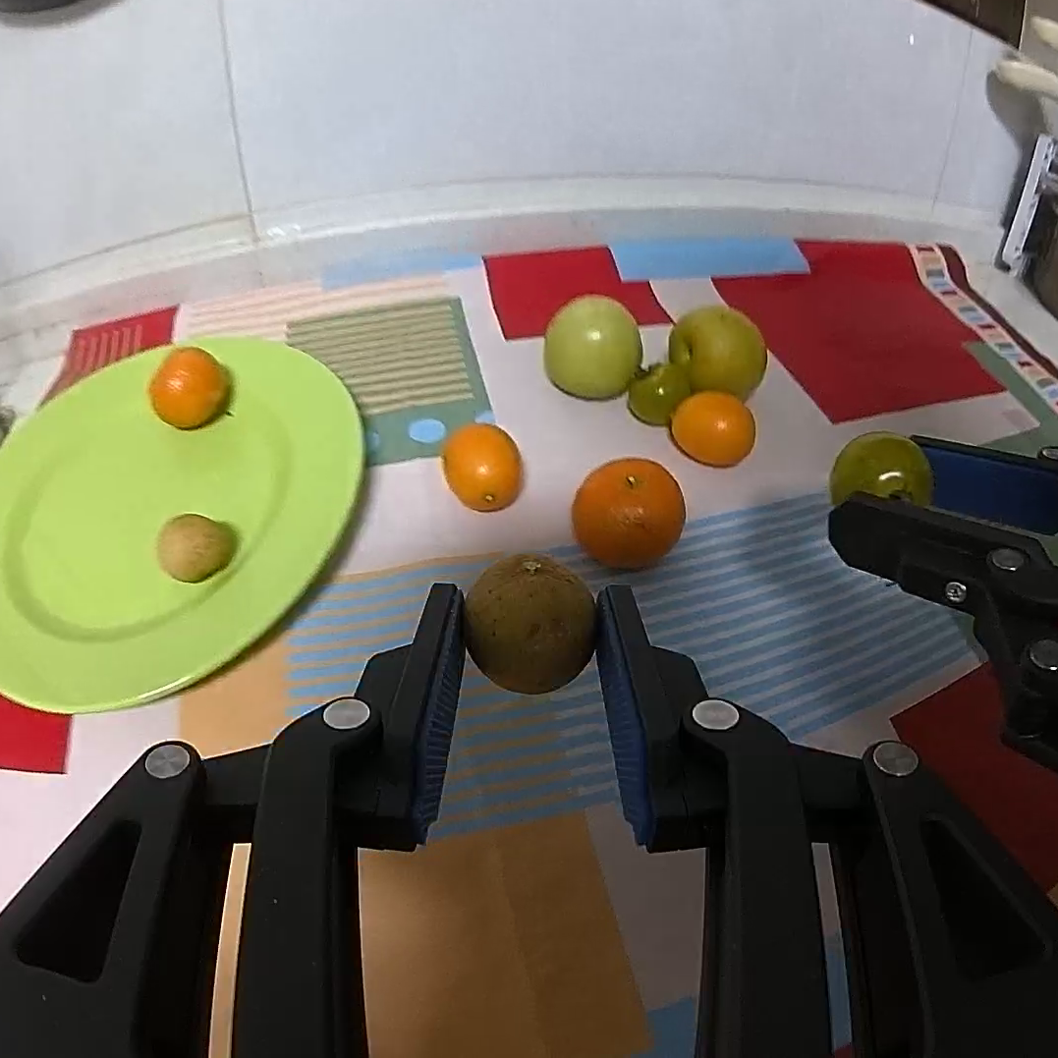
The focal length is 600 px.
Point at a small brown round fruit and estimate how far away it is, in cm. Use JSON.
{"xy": [528, 634], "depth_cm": 10.6}
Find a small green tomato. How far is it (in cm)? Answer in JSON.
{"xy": [658, 391], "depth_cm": 27.0}
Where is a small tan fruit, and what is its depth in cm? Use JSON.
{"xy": [195, 548], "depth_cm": 19.4}
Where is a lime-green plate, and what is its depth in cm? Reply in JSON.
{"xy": [76, 567], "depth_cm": 20.4}
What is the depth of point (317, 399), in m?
0.267
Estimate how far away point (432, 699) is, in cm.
8.7
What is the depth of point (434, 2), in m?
0.281
